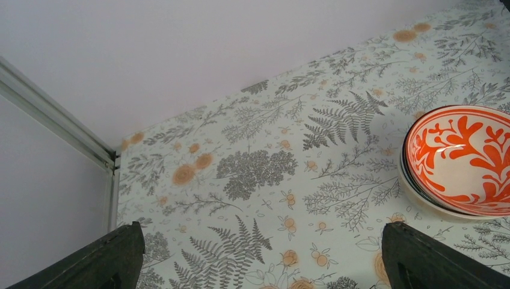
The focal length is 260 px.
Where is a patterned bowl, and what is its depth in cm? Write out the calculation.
Pixel: (457, 142)
Edge pixels: (457, 105), (457, 211)
Span in the image = 211 − 105 = 106 px
Real span ≈ 11.0 cm
Depth = focal length × real span / span in the image = 260 × 11.0 / 106 = 27.0 cm
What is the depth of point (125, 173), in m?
0.475
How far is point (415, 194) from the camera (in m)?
0.269
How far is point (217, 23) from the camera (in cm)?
42.1
